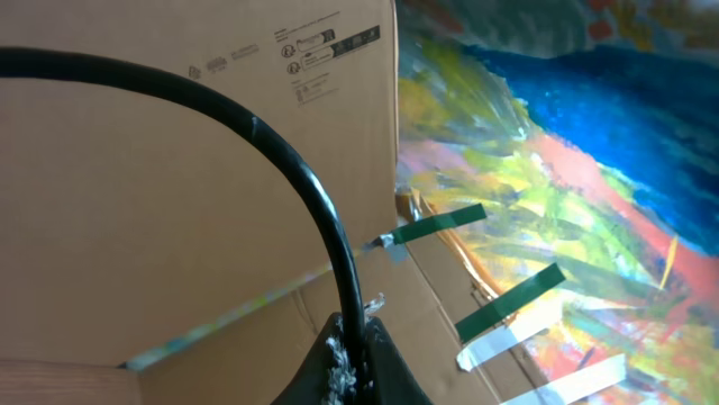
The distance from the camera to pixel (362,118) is 58 cm.
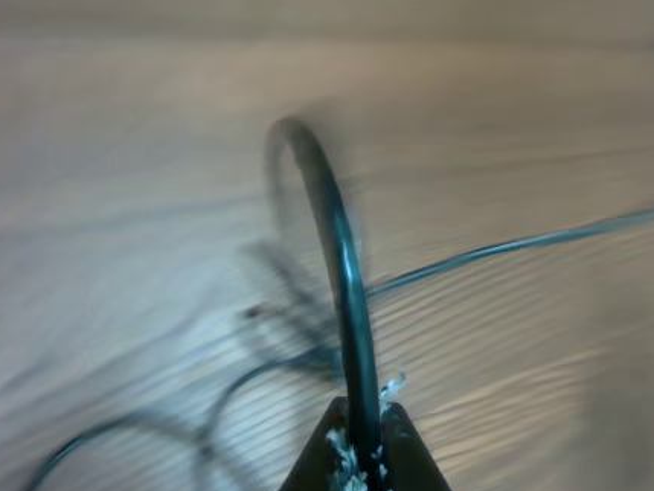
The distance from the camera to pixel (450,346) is 42 cm.
